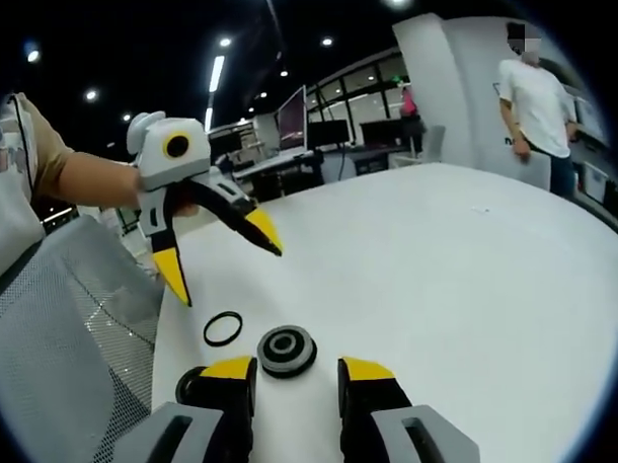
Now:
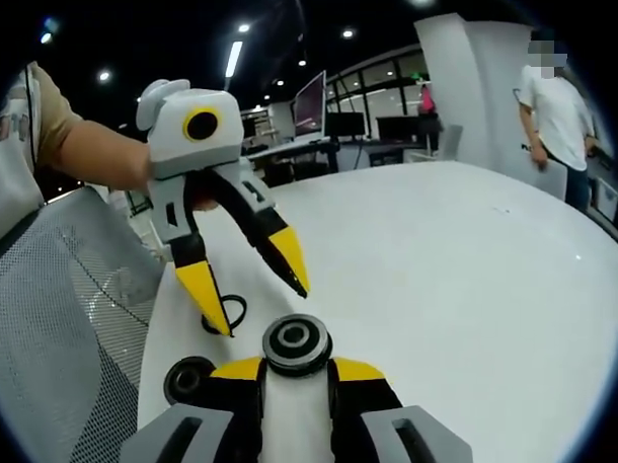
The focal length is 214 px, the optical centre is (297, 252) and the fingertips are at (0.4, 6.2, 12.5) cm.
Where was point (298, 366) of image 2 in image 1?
[288, 368]
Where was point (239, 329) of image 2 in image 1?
[236, 341]
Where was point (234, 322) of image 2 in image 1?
[231, 336]
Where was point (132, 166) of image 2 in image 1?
[124, 185]
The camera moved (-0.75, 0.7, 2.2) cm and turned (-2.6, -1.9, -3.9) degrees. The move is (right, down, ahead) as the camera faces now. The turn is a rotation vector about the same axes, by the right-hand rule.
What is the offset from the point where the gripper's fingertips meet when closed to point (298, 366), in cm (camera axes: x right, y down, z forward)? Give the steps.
Match in image 1: (288, 368)
Lens distortion: too large to triangulate
Depth ≈ 10.9 cm
Right of the camera ≈ 0.1 cm
Down from the camera ≈ 6.4 cm
Offset = (right, down, depth) − fingertips = (0.1, 6.4, 10.9) − (0.4, 6.2, 12.5) = (-0.3, 0.2, -1.6) cm
Between the fingers? yes
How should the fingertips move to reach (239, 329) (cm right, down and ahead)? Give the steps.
Match in image 1: (236, 341)
Lens distortion: small
With the camera's turn undone = (236, 341) rotated by (2.6, 1.9, 3.9) degrees = (239, 325)
Disparity in y = 325 − 329 = -4 px, too small to triangulate
Depth ≈ 15.8 cm
Right of the camera ≈ -4.6 cm
Down from the camera ≈ 6.1 cm
Offset = (right, down, depth) − fingertips = (-4.6, 6.1, 15.8) − (0.4, 6.2, 12.5) = (-5.0, -0.1, 3.3) cm
Between the fingers? no
